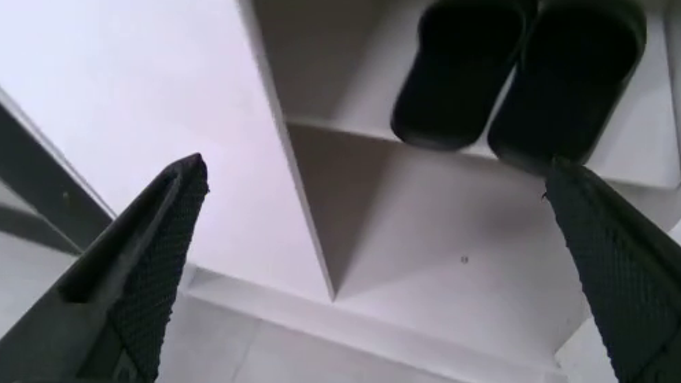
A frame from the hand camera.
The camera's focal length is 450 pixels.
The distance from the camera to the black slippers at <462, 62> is three hundred forty-three millimetres.
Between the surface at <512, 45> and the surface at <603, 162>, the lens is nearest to the surface at <603, 162>.
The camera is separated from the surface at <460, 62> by three hundred forty-three millimetres.
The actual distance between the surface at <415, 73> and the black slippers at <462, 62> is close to thirty-six millimetres.
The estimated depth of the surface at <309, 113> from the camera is three hundred sixty-one millimetres.
